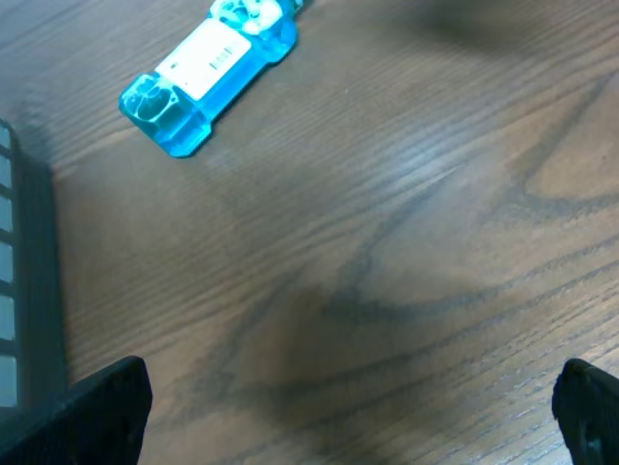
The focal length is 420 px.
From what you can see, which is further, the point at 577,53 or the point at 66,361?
the point at 66,361

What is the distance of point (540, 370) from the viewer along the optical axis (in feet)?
0.610

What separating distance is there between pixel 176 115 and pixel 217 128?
0.114ft

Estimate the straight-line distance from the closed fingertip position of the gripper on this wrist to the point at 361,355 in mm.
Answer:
126

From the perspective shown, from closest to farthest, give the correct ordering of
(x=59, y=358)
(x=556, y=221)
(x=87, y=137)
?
1. (x=556, y=221)
2. (x=59, y=358)
3. (x=87, y=137)

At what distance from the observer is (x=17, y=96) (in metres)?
0.409

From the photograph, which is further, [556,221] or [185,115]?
[185,115]

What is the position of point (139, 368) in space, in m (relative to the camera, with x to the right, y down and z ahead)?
(-0.037, 0.030, 0.096)

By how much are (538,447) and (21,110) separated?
0.469 metres

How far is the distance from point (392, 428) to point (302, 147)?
0.178m

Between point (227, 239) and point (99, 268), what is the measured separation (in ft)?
0.309

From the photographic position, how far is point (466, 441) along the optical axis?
18.6 cm

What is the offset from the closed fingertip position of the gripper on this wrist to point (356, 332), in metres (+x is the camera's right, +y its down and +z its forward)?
(0.017, 0.019, 0.127)

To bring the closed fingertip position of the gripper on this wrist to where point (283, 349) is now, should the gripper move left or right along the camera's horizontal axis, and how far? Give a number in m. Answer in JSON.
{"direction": "left", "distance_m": 0.022}

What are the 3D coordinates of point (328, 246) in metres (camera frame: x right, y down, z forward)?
(0.012, 0.008, 0.247)

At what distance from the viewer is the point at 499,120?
9.56 inches

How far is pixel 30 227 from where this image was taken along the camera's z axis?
29.5 centimetres

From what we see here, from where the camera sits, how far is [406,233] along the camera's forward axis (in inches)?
9.21

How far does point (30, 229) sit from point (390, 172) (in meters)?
0.240

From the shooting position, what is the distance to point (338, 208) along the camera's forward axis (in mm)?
255

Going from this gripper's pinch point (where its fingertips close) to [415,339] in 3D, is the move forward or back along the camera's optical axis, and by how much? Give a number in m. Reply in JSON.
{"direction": "forward", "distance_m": 0.116}

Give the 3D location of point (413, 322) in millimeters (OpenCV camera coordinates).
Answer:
(54, 47, 214)

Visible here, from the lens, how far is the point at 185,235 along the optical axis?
28.3 cm

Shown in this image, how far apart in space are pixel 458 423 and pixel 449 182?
128mm

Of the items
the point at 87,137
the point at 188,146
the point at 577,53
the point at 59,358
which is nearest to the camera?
the point at 577,53

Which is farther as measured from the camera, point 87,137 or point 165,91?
point 87,137

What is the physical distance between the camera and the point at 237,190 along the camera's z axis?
0.932 feet
